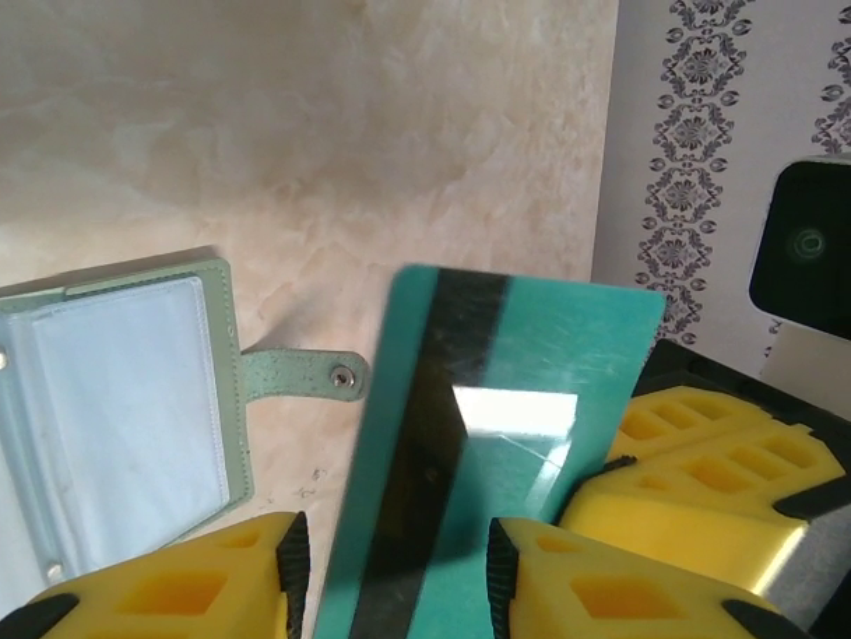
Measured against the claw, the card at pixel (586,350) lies right.
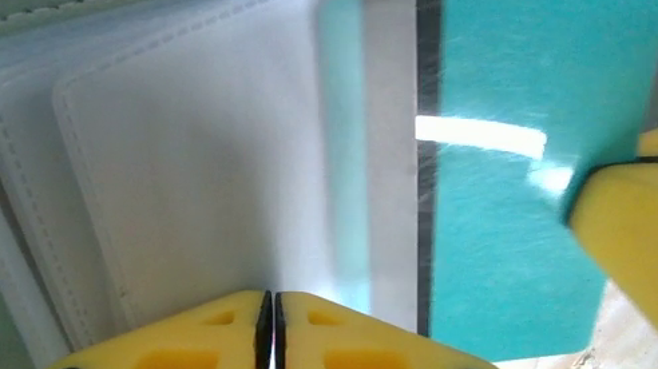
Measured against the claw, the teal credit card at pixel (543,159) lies right.
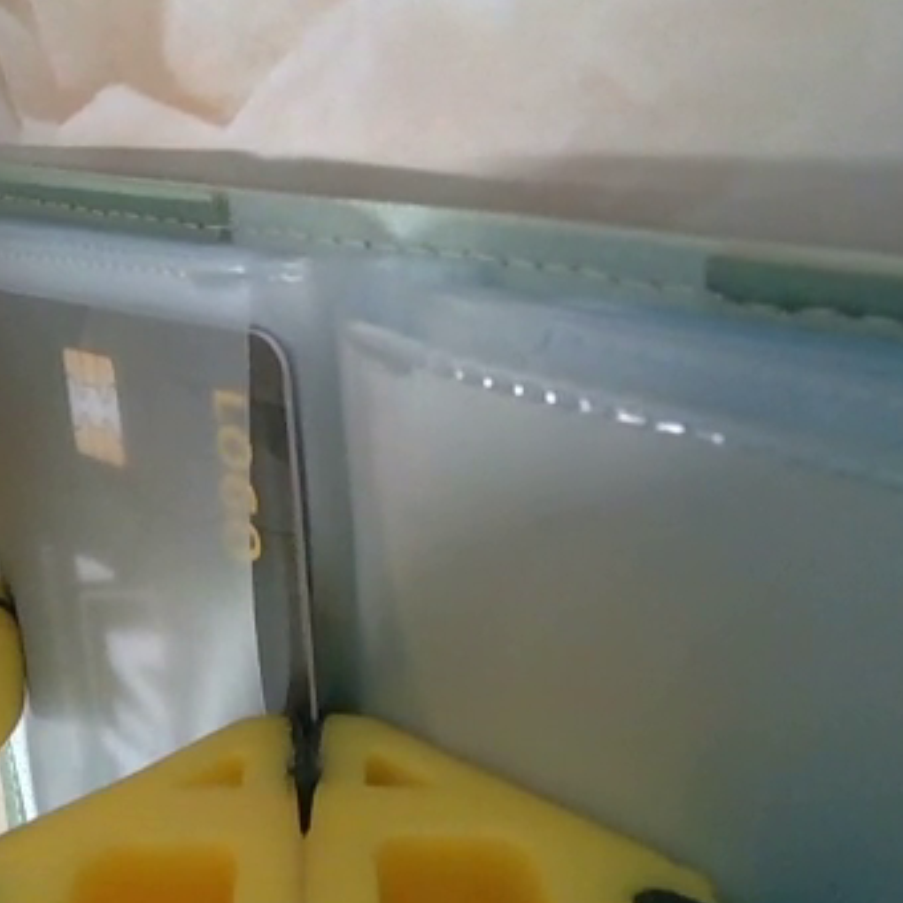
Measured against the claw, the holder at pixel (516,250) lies right.
